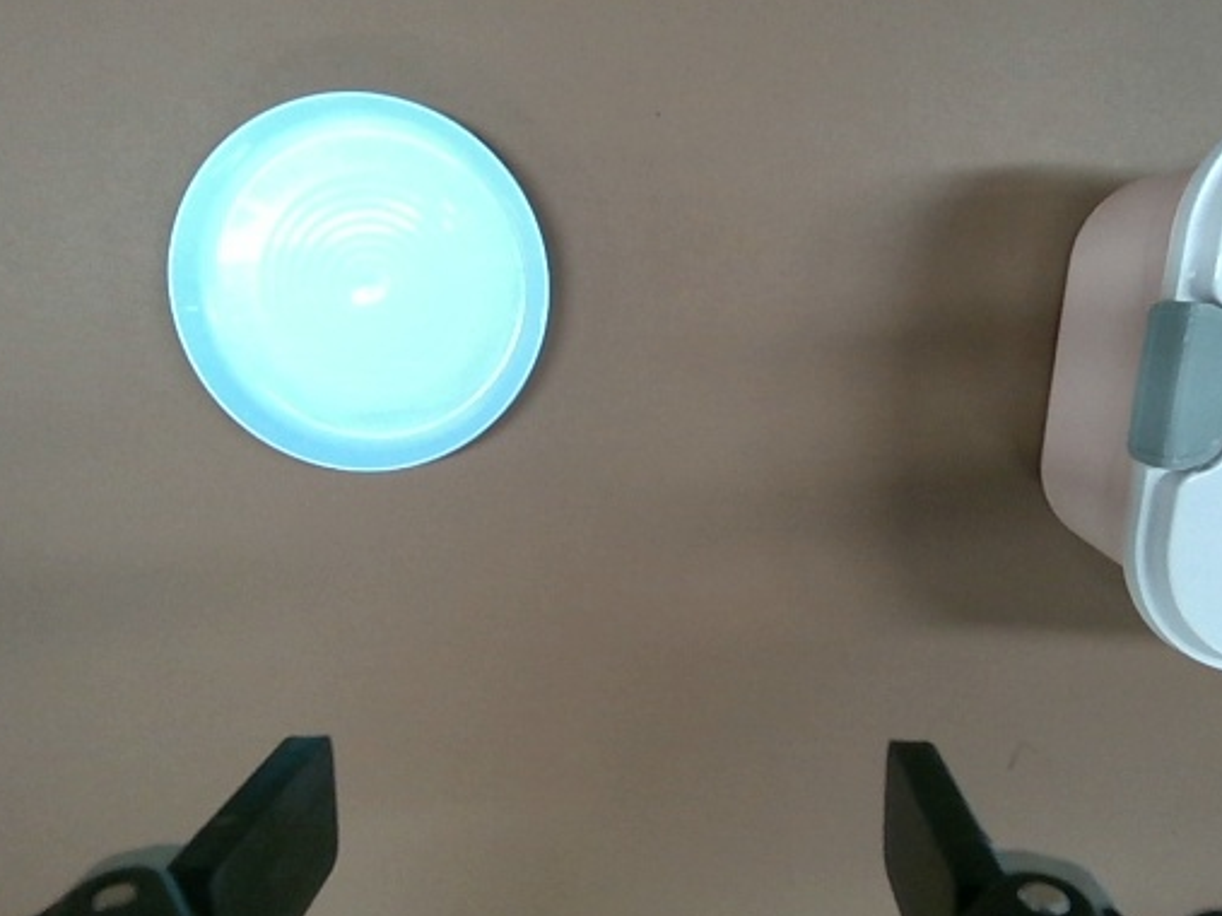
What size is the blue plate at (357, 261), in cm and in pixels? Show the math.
Actual span ≈ 18.6 cm
Opposite edges: (221, 144), (496, 419)
Span in the image = √((496 - 221)² + (419 - 144)²) = 389 px
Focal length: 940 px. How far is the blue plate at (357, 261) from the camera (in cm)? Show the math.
Depth = focal length · actual span / span in the image = 940 · 18.6 / 389 = 44.9 cm
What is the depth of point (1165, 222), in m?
0.382
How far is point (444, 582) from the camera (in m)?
0.510
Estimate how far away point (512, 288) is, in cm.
47.5
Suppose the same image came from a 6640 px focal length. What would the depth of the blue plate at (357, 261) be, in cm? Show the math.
Depth = focal length · actual span / span in the image = 6640 · 18.6 / 389 = 317.5 cm
